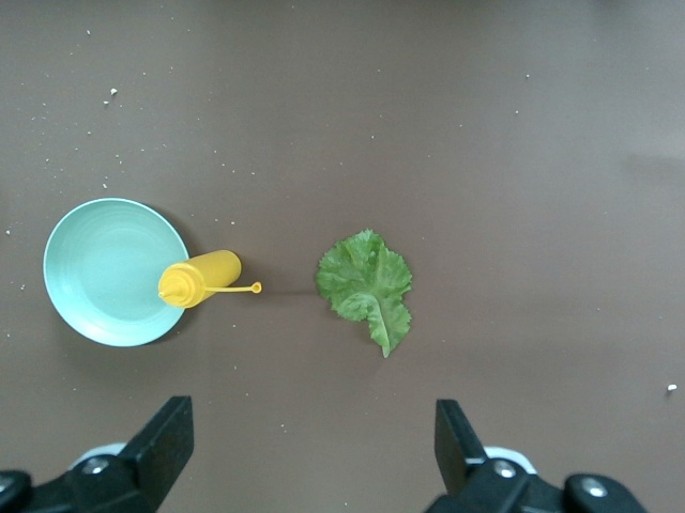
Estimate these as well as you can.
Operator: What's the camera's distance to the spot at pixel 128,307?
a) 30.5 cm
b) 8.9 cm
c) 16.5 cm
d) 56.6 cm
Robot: d
